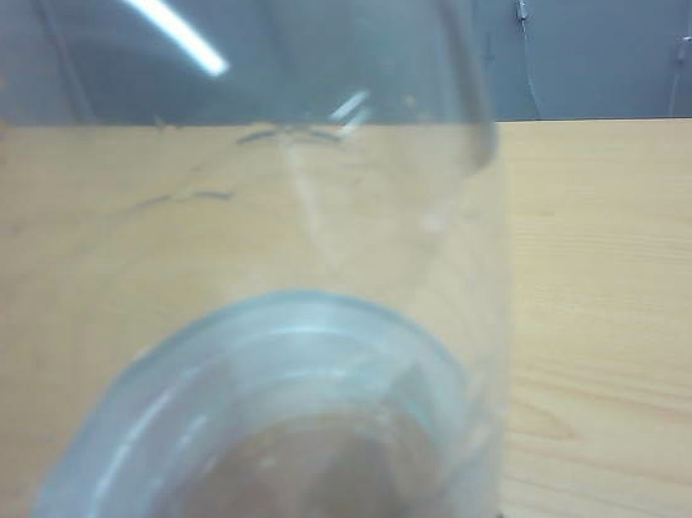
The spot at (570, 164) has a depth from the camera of 438 mm.
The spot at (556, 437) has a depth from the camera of 221 mm.
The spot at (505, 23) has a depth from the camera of 1588 mm.
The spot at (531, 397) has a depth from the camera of 241 mm.
